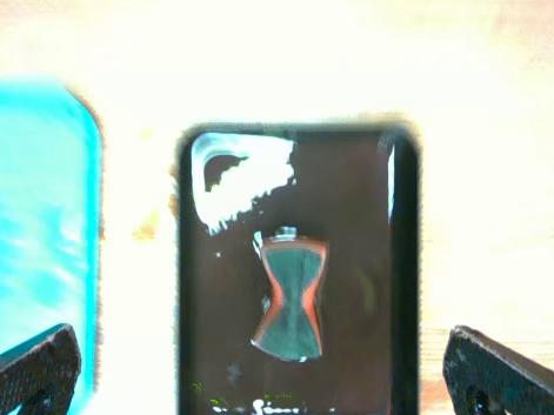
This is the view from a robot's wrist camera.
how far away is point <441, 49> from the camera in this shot It's roughly 32.9 centimeters from the lens.
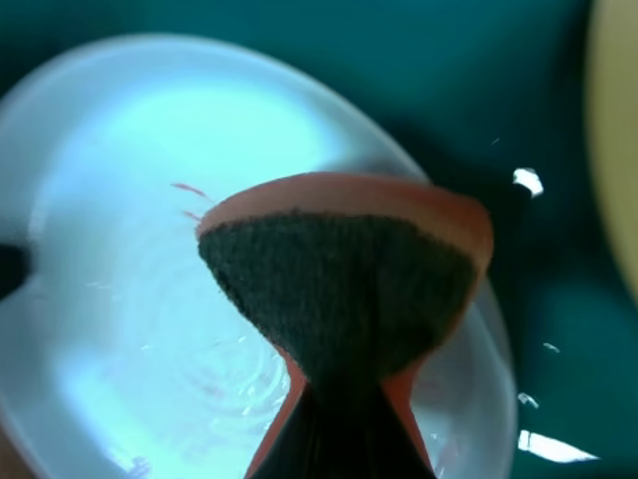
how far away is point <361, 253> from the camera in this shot It's roughly 7.9 centimeters from the lens.
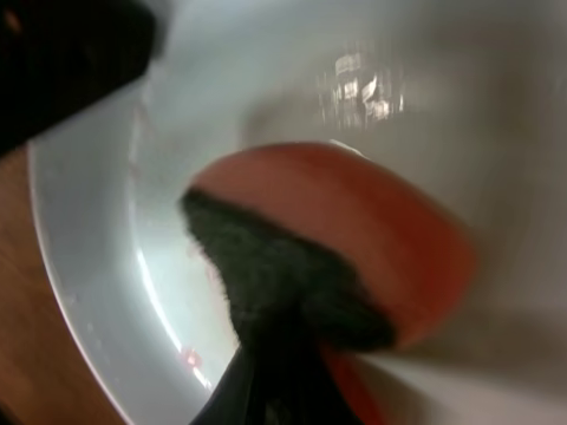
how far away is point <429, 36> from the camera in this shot It's roughly 8.5 centimeters from the lens.
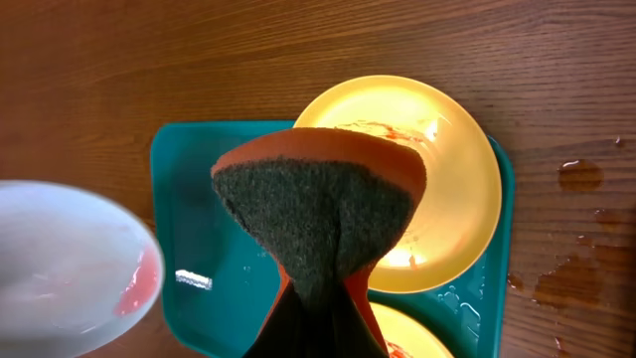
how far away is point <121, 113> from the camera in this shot It's roughly 46.9 centimeters from the lens.
